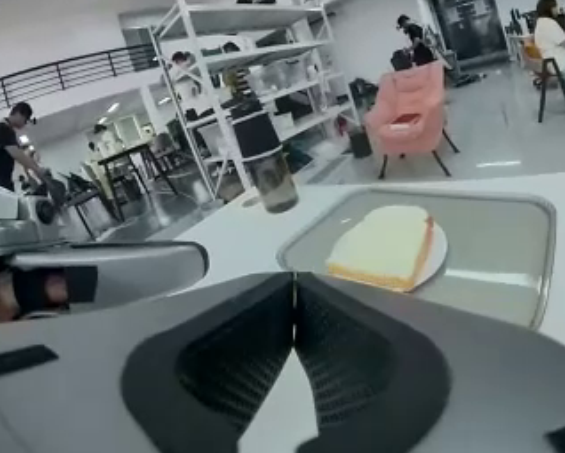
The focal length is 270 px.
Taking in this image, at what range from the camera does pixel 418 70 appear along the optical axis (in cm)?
198.2

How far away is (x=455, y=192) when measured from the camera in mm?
405

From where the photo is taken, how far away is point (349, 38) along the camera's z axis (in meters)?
4.689

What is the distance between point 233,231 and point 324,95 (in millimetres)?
2949

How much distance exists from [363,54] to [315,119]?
3.575m

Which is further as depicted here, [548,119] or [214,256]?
[548,119]

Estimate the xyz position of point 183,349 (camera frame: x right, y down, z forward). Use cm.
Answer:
(-2.6, 3.4, 7.3)

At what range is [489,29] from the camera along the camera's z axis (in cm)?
362.5

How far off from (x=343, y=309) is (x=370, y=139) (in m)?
3.258

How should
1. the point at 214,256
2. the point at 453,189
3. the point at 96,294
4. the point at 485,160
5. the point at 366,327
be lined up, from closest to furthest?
the point at 366,327 → the point at 96,294 → the point at 453,189 → the point at 214,256 → the point at 485,160

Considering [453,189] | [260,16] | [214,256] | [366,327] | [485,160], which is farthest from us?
[260,16]

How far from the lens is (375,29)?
4.311m

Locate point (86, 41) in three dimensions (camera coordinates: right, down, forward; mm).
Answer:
(-5662, -4640, 5343)

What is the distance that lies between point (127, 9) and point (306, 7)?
7182 millimetres

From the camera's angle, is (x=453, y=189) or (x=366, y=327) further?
(x=453, y=189)

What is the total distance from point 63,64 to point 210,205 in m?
6.965

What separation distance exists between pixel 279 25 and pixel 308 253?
3452mm

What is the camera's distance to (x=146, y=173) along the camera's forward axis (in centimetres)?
459.7

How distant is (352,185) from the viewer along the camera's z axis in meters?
0.595

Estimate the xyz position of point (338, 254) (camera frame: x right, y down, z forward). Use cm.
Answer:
(7.2, 3.8, 35.6)

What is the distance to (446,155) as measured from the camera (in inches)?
85.29

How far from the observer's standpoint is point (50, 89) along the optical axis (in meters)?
5.347

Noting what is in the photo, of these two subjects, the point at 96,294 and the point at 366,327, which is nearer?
the point at 366,327
